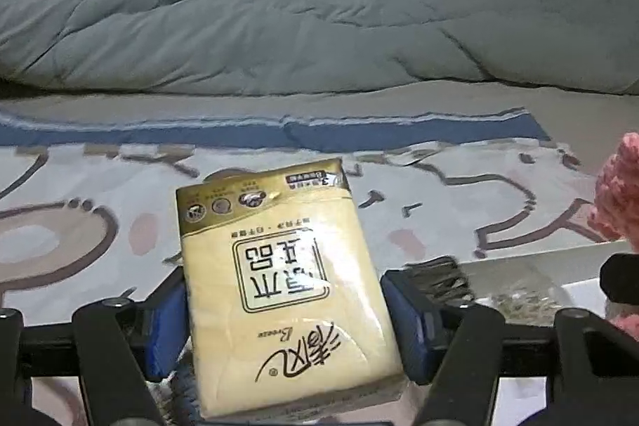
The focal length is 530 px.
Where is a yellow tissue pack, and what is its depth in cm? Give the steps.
Location: (288, 315)
Opposite edges: (190, 309), (377, 278)
Apparent span = sqrt((377 - 190)^2 + (309 - 278)^2) = 190 px
Real span ≈ 4.6 cm
Distance from the camera = focal length * real span / apparent span = 530 * 4.6 / 190 = 12.8 cm
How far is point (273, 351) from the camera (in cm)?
11.6
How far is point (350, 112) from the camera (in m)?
0.75
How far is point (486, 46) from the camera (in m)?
0.87
